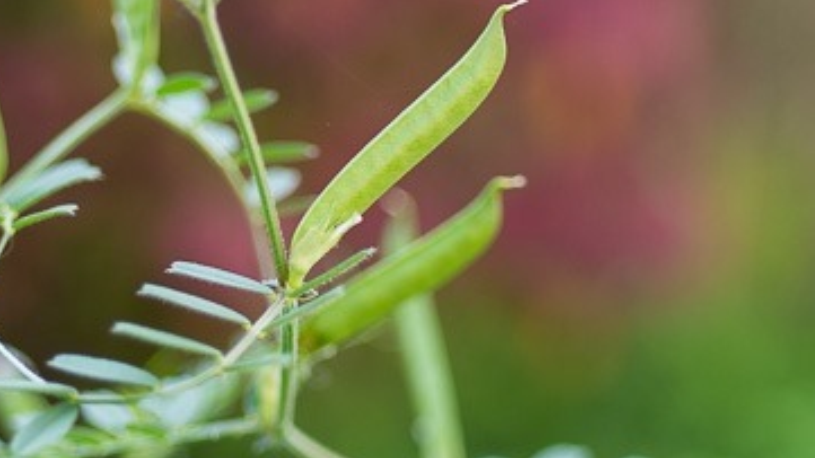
In real life, the elongated pea pod located at (398, 147) is about 41 mm long.
